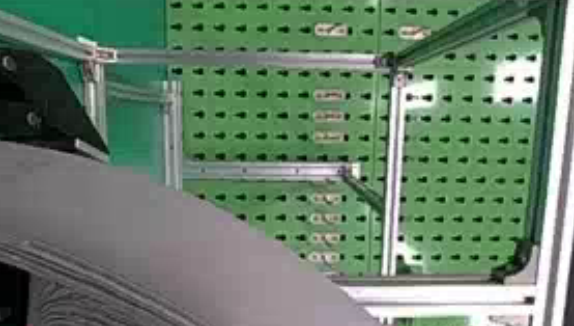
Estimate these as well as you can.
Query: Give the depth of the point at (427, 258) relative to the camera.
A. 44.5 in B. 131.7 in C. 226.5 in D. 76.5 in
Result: A. 44.5 in
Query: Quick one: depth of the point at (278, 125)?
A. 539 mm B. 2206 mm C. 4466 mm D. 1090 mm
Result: D. 1090 mm
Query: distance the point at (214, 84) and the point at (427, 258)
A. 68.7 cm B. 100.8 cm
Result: A. 68.7 cm
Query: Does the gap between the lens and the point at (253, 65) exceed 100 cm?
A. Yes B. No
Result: B. No
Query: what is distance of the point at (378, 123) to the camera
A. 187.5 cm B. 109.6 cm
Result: B. 109.6 cm
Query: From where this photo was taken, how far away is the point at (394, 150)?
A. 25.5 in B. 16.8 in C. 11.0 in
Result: A. 25.5 in
